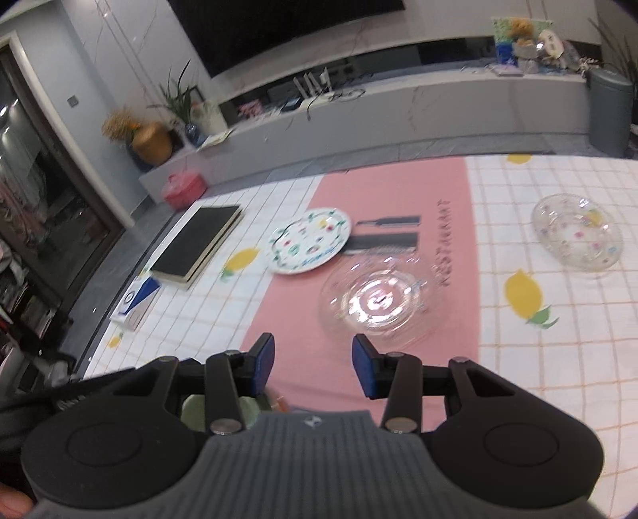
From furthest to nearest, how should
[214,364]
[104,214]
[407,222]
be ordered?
[104,214]
[407,222]
[214,364]

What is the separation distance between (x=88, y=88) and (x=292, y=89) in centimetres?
185.2

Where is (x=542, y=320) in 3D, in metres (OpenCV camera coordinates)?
(0.247, 0.055, 0.251)

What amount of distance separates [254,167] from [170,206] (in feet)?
2.822

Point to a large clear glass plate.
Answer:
(378, 303)

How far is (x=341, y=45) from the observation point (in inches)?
51.13

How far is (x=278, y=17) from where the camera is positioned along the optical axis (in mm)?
1149

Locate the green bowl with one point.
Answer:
(196, 411)

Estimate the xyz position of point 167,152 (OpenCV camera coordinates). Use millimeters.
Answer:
(-1144, -908, 2007)

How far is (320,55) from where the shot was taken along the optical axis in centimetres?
136.8

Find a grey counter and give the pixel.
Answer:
[398,107]

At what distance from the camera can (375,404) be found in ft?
0.898

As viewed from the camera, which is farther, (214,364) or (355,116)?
(355,116)

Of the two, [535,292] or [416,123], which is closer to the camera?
[535,292]

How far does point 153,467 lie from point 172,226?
6.797 ft

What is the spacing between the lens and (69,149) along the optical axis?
5.431 feet

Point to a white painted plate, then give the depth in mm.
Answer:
(308, 244), 471 mm

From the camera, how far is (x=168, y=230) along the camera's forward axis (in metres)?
1.840

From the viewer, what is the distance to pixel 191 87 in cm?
164.0

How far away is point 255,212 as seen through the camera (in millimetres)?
623

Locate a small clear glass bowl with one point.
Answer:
(573, 236)

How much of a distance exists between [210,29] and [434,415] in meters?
1.949
